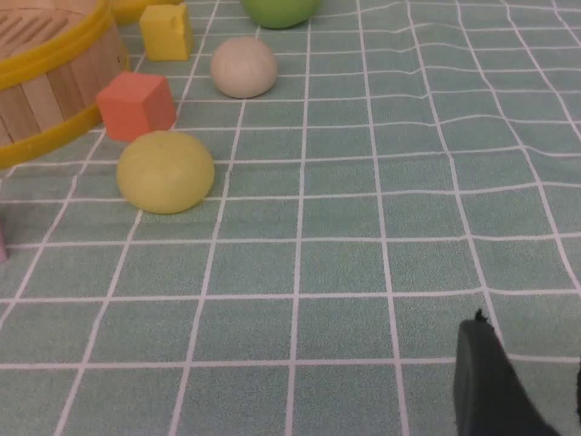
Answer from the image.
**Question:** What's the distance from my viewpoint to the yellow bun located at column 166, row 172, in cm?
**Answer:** 32.1 cm

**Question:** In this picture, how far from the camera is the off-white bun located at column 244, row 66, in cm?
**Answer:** 41.7 cm

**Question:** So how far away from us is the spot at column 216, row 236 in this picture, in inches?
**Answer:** 12.5 in

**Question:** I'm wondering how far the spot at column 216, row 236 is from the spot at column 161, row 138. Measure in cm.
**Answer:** 6.9 cm

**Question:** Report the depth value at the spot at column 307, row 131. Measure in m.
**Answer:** 0.382 m

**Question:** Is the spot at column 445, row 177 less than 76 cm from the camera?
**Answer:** yes

